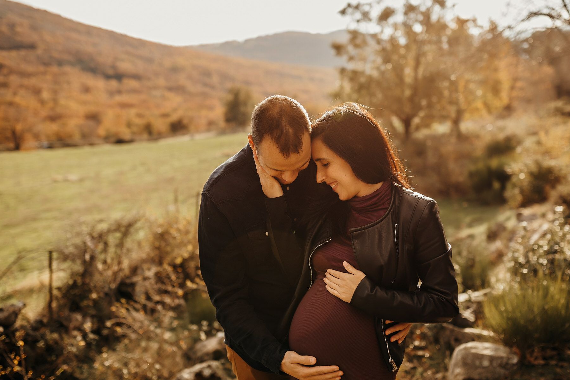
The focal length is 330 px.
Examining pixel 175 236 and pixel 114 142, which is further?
pixel 114 142

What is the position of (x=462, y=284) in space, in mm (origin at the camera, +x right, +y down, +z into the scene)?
(2789, 1483, 5148)

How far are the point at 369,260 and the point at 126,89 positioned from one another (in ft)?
229

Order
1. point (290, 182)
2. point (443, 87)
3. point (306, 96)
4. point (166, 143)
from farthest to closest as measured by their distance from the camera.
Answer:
point (306, 96)
point (166, 143)
point (443, 87)
point (290, 182)

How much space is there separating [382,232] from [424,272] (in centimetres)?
27

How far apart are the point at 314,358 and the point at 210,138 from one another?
25522 mm

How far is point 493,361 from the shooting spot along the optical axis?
3.10 m

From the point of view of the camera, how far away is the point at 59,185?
1313cm

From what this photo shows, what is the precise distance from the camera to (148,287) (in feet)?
17.3

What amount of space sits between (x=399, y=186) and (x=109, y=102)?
199 ft

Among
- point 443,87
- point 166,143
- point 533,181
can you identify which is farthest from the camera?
point 166,143

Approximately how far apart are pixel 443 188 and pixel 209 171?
344 inches

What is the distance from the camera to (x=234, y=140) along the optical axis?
23.0 meters

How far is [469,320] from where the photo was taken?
13.5 ft

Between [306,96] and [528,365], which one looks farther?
[306,96]

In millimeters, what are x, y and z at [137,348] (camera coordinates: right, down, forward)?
(-1970, 2126, 4407)

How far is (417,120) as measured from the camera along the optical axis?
65.2ft

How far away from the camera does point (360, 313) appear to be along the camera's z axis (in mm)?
1609

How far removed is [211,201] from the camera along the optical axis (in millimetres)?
1700

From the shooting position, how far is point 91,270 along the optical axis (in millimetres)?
5358

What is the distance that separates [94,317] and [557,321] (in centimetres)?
601

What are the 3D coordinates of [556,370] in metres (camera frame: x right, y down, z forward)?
(2.43, 1.62, 2.90)

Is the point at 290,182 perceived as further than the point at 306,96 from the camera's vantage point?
No
